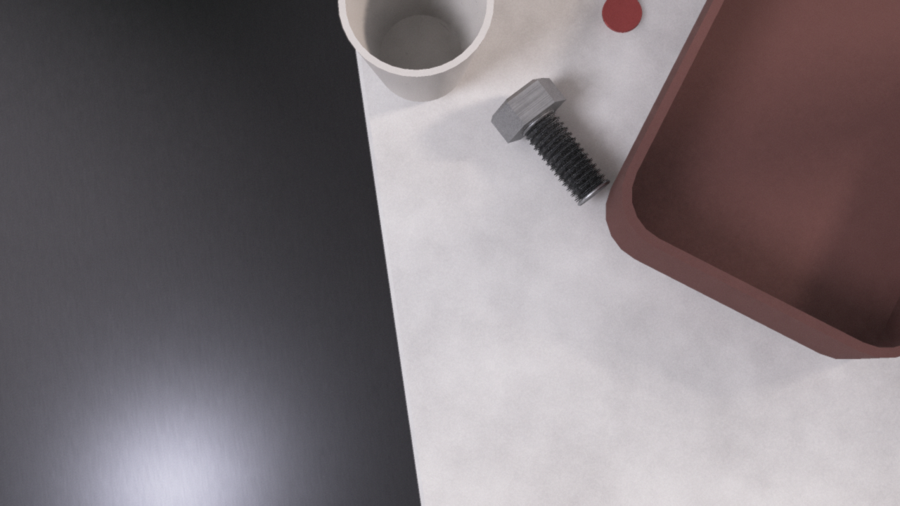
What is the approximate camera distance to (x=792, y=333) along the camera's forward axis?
0.488 metres

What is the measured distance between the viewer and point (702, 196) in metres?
0.507

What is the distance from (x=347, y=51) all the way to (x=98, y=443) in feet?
1.974

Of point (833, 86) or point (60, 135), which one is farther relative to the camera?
point (60, 135)

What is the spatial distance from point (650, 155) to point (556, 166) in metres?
0.051

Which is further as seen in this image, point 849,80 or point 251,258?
point 251,258

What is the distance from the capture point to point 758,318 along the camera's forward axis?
493 mm

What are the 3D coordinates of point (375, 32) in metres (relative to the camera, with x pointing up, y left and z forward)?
(0.107, 0.036, 0.501)

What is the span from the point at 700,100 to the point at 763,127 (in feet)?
0.111

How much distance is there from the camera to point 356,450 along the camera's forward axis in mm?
1309

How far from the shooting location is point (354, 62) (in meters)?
1.368

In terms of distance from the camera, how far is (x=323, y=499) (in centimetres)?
130.2

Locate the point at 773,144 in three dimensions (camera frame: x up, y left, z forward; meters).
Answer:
(0.054, -0.160, 0.510)

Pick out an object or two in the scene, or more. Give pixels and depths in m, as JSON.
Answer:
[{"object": "coin", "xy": [621, 15], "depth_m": 0.520}, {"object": "cup", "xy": [417, 41], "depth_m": 0.517}]

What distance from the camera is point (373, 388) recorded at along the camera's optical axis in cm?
131.8

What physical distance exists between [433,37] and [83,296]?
0.953 m

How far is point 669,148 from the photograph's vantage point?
51.0cm
